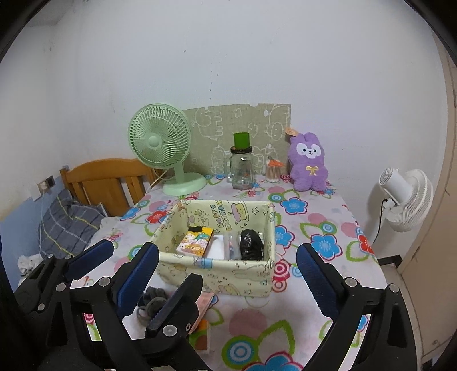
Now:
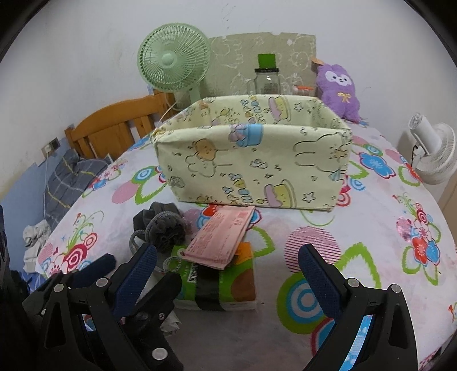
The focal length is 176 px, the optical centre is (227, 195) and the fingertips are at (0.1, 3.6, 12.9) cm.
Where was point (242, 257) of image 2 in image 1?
[201, 328]
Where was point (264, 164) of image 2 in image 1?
[216, 276]
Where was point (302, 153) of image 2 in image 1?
[238, 274]
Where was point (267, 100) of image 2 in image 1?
[230, 205]
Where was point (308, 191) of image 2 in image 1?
[247, 289]
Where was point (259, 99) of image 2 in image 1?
[224, 204]
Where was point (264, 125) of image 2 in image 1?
[213, 260]
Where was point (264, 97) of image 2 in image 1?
[228, 203]
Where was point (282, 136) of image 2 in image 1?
[224, 267]
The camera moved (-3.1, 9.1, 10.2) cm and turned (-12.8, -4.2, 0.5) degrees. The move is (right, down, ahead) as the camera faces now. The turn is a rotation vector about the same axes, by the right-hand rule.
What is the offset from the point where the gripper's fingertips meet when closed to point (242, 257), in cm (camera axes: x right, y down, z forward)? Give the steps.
Match in image 1: (201, 328)
Lens distortion: too large to triangulate
Depth by eye ≈ 13.3 cm
Right of the camera ≈ 1.2 cm
Down from the camera ≈ 4.9 cm
From the fingertips = (right, down, depth) - fingertips = (1.2, 4.9, 13.3) - (0.1, 3.6, 12.9) = (1.1, 1.3, 0.4) cm
Between the fingers? maybe
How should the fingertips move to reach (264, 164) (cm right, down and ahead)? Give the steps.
Match in image 1: (216, 276)
Lens distortion: too large to triangulate
Depth by eye ≈ 15.6 cm
Right of the camera = (x - centre x) · depth / focal length = (264 - 227) · 15.6 / 176 = 3.3 cm
Down from the camera = (y - centre y) · depth / focal length = (164 - 195) · 15.6 / 176 = -2.7 cm
From the fingertips = (right, down, depth) - fingertips = (3.3, -2.7, 15.6) - (0.1, 3.6, 12.9) = (3.2, -6.3, 2.7) cm
Between the fingers? no
